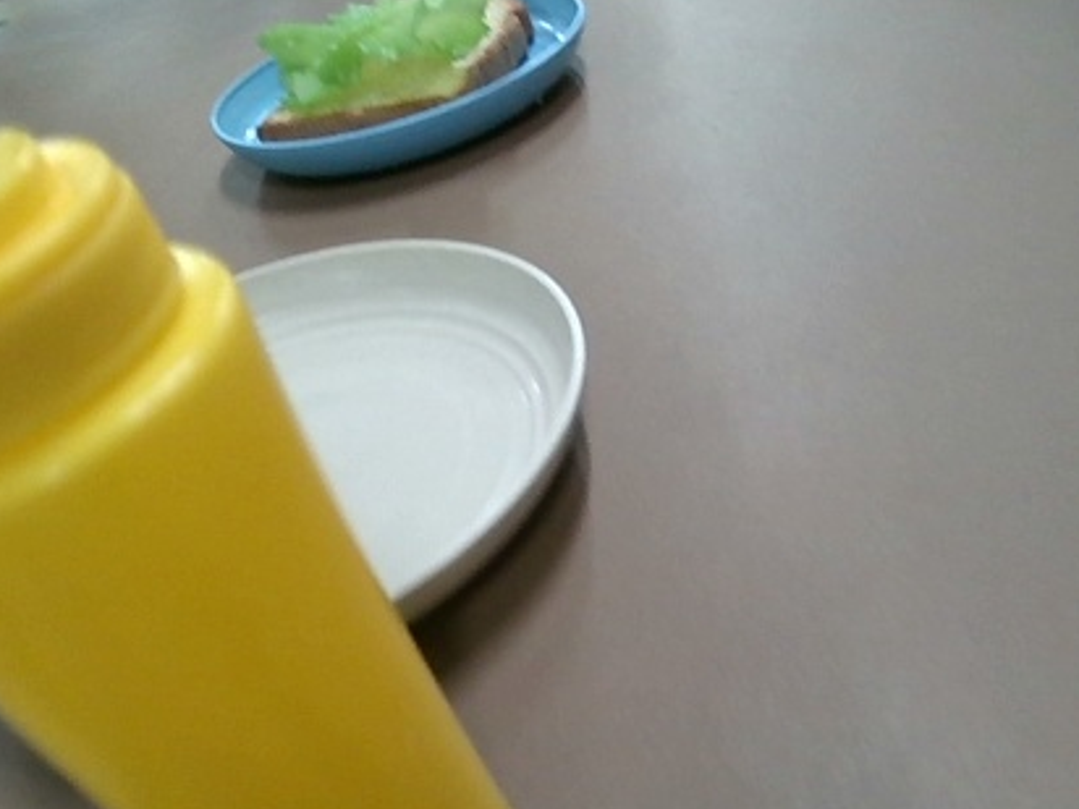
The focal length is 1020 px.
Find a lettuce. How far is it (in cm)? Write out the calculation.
Position in the image: (386, 51)
Opposite edges: (286, 84), (483, 21)
Size in pixels = sqrt((483 - 286)^2 + (84 - 21)^2) = 207 px
Physical size ≈ 10.1 cm
Distance from the camera = focal length * physical size / size in pixels = 1020 * 10.1 / 207 = 49.8 cm
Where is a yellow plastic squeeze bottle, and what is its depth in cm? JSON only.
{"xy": [24, 399], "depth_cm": 8.0}
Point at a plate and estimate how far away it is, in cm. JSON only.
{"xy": [428, 354], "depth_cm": 33.1}
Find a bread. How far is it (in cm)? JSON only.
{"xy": [504, 51], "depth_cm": 49.4}
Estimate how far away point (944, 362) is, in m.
0.277
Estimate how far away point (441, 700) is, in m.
0.136
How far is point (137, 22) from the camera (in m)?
0.847
